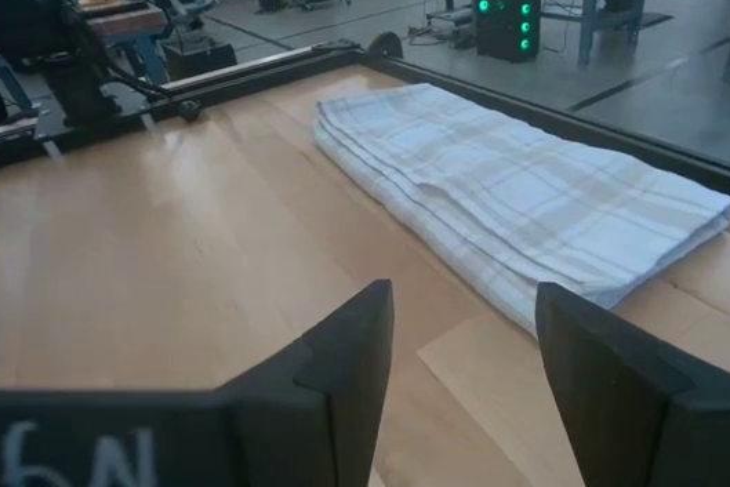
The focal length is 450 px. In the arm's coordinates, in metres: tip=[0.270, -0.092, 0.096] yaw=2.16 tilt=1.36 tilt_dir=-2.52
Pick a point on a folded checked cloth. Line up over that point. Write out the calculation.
Folded checked cloth: pixel (515, 197)
Going straight down, the gripper lands: below the picture
Offset right in the picture: about 0.044 m
Offset up in the picture: about 0.192 m
Picture right, in the arm's axes = (cos(yaw), sin(yaw)) = (cos(2.16), sin(2.16)) = (-0.556, 0.831)
Picture up, in the arm's axes = (-sin(yaw), cos(yaw)) = (-0.831, -0.556)
Move = offset right * picture right + offset up * picture up = 0.044 * (-0.556, 0.831) + 0.192 * (-0.831, -0.556) = (-0.184, -0.070) m
New position = tip + move = (0.270, -0.092) + (-0.184, -0.070) = (0.086, -0.162) m
Length of the move = sqrt((-0.184)^2 + (-0.070)^2) = 0.197 m
Lined up before moving (within 0.02 m)? 0.197 >= 0.02, so no
